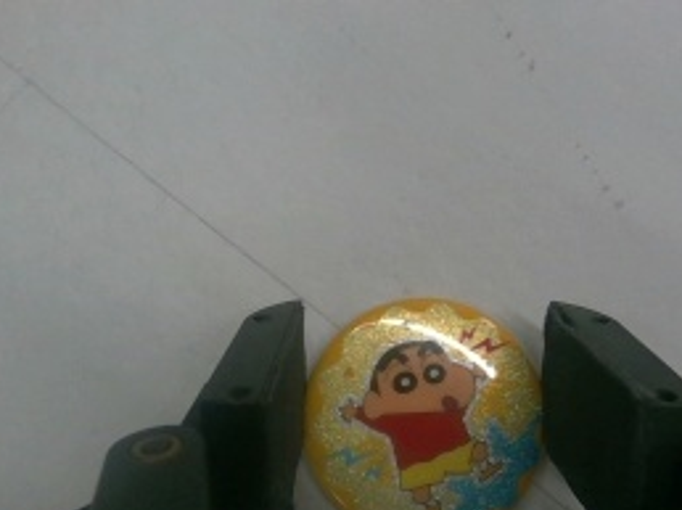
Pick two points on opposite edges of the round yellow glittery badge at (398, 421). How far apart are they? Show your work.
Real size ~ 3.6 cm
Opposite edges: (307, 421), (537, 421)
Size in the image = 537 - 307 = 230 px
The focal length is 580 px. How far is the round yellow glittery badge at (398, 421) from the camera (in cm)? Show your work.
Depth = focal length * real size / size in the image = 580 * 3.6 / 230 = 9.1 cm
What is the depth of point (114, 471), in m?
0.063
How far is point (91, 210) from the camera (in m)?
0.118
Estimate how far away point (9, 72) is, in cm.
12.3
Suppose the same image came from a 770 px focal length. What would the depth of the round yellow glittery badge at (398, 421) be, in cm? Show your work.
Depth = focal length * real size / size in the image = 770 * 3.6 / 230 = 12.1 cm
